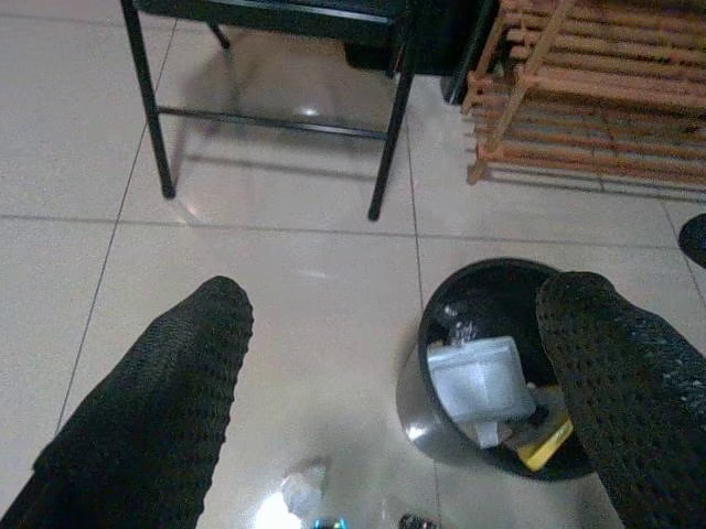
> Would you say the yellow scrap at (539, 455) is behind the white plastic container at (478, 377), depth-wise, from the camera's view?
No.
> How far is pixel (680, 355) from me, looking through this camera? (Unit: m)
0.06 m from the camera.
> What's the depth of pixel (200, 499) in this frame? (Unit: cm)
Estimated at 7 cm.
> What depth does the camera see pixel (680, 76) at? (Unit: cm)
Pixel (680, 76) sits about 74 cm away.
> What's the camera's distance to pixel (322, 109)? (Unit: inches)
About 38 in from the camera.
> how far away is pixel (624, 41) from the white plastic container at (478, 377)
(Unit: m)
That's roughly 0.64 m.
